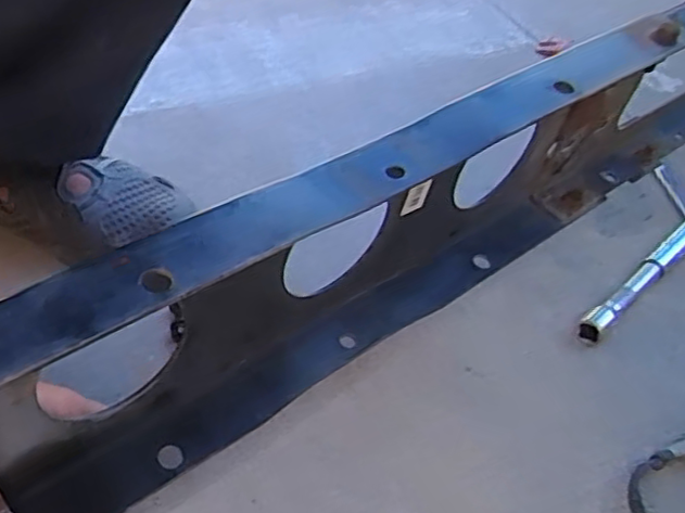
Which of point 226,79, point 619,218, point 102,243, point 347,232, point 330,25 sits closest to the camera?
point 347,232

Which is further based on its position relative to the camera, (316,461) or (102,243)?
(102,243)

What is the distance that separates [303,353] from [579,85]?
224 mm

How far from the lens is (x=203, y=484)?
1.357 feet

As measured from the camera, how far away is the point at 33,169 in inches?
19.33

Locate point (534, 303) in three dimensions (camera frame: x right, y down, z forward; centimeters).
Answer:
(15.5, 3.9, 57.7)

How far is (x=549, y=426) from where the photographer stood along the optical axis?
1.555 ft

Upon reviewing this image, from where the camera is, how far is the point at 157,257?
278 millimetres

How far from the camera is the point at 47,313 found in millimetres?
249

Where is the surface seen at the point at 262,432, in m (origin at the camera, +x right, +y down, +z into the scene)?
(-0.053, 0.115, 0.442)

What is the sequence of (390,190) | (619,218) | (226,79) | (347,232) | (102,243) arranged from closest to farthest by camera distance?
(390,190), (347,232), (102,243), (619,218), (226,79)

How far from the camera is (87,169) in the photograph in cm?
53.5

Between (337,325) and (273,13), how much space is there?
20.30 inches

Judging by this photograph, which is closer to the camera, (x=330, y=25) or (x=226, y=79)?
(x=226, y=79)

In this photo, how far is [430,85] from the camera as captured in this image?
732 mm

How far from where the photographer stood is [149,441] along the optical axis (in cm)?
36.9

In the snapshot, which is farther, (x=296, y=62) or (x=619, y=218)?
(x=296, y=62)

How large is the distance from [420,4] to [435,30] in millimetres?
75

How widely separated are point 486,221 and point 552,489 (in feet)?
0.631

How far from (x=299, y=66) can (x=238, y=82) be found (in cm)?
7.2

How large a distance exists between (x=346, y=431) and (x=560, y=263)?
26.4cm

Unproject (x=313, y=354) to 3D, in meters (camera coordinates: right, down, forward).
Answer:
(-0.018, 0.061, 0.426)

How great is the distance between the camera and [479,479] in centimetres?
43.9
